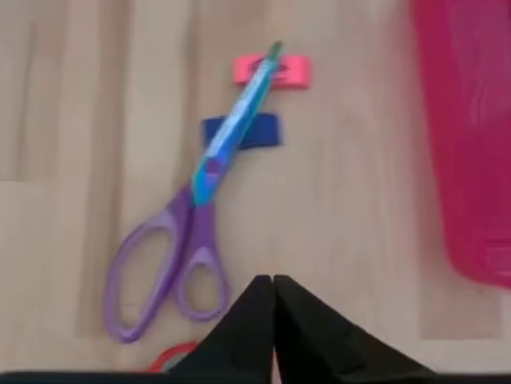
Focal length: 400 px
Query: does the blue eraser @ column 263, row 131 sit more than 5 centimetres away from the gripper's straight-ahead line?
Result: no
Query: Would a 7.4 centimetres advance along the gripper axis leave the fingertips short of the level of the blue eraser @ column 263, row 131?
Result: yes
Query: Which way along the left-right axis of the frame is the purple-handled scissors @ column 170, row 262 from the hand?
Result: left
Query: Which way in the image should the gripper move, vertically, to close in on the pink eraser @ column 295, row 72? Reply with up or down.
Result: up
